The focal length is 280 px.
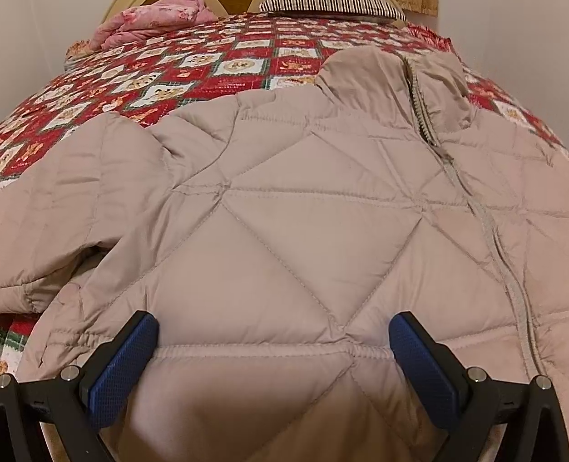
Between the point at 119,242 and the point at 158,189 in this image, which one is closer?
the point at 119,242

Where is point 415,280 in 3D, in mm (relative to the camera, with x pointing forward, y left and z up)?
(114, -58, -22)

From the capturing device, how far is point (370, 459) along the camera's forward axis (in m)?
0.063

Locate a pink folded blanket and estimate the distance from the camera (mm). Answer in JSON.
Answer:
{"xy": [156, 17], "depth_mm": 830}

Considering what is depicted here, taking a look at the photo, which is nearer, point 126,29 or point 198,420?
point 198,420

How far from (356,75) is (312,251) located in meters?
0.226

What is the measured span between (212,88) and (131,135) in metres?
0.174

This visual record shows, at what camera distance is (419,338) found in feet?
0.262

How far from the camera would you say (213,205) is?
0.138 metres

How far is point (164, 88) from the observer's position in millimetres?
346

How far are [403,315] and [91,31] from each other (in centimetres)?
208.7

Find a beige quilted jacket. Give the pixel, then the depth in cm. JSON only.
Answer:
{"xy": [293, 237], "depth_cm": 12.7}

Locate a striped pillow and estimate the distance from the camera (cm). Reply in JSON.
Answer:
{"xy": [328, 3], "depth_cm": 90.3}

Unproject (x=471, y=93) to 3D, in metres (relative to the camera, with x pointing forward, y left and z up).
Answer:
(0.373, -0.336, 0.245)

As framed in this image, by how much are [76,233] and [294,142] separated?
0.150 m

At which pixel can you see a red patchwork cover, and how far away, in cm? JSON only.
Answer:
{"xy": [188, 70], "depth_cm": 40.7}

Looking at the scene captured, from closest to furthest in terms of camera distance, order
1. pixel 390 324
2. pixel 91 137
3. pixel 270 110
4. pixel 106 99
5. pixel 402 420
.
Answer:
pixel 402 420
pixel 390 324
pixel 91 137
pixel 270 110
pixel 106 99

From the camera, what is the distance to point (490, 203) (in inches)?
6.24

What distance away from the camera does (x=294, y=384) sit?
8.1cm

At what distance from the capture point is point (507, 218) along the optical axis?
148 millimetres

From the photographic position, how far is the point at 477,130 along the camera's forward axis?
229 millimetres
